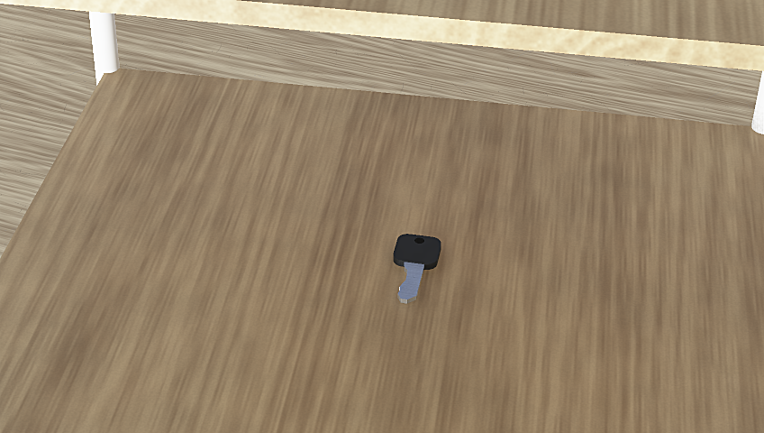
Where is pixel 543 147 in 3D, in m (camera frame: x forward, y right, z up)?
(0.675, 0.073, 0.031)

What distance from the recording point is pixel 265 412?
535 mm

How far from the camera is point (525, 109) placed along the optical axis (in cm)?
70.1

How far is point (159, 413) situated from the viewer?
53.3 centimetres

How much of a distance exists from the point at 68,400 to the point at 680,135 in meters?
0.307

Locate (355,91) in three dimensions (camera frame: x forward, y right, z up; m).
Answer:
(0.710, -0.013, 0.059)

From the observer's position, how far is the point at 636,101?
2752 mm

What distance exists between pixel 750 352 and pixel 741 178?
117mm

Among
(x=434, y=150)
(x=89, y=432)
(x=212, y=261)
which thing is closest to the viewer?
(x=89, y=432)

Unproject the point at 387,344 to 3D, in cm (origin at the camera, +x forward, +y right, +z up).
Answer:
(56.6, 0.2, -4.8)

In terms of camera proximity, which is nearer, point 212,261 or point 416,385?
point 416,385

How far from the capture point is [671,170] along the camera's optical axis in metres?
0.663

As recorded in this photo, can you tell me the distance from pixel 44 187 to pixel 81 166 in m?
0.021

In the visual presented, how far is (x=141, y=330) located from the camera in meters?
0.569

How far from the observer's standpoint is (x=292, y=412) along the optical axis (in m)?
0.535

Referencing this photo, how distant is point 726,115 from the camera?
271.9cm

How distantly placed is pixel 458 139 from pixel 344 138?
5.1cm

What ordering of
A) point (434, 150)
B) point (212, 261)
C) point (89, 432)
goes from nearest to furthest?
point (89, 432)
point (212, 261)
point (434, 150)

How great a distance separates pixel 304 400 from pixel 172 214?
0.127m

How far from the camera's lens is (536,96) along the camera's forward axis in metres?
2.759

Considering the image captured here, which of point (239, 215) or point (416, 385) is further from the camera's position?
point (239, 215)

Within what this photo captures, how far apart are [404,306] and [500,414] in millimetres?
68
